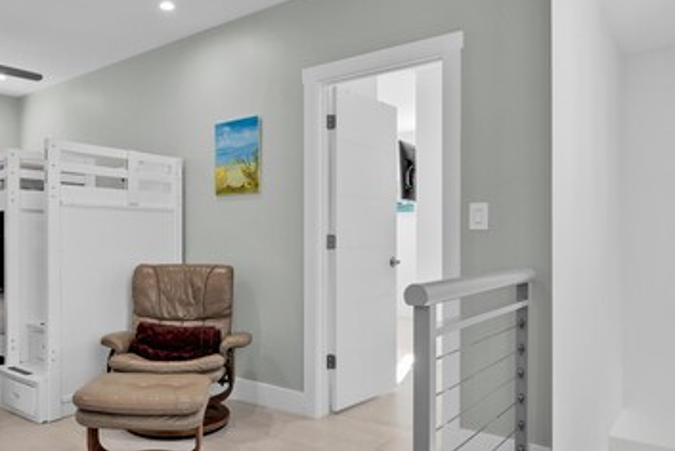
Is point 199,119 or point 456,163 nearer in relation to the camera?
point 456,163

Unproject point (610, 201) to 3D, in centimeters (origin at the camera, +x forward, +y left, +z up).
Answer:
(431, -187, 16)

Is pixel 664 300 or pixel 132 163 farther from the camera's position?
pixel 664 300

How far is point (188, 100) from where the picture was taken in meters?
4.13

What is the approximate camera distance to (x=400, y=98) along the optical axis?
6.55 meters

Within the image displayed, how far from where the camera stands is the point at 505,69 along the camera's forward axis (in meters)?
2.92

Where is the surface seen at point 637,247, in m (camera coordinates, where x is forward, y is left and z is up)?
(4.84, -2.30, -0.18)

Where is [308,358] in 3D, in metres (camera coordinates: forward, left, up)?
(3.45, 0.19, -0.82)

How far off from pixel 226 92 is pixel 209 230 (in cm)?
98

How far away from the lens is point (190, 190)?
4.08 m

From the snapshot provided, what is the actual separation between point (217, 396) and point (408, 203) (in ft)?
16.0

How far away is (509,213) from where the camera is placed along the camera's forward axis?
2.87 metres

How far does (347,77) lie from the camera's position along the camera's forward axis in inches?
134

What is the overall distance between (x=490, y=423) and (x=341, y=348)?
100 cm

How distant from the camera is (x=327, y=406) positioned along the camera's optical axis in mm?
3495

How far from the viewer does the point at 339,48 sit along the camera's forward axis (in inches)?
135

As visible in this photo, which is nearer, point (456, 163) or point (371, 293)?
point (456, 163)

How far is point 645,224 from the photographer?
4822mm

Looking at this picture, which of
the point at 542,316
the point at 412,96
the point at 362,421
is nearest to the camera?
the point at 542,316

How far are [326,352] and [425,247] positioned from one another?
3.12 metres

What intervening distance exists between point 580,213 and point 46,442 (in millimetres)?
3120

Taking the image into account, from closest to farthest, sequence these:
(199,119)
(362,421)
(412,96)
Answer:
(362,421) → (199,119) → (412,96)

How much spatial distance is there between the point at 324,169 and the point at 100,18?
6.39 feet
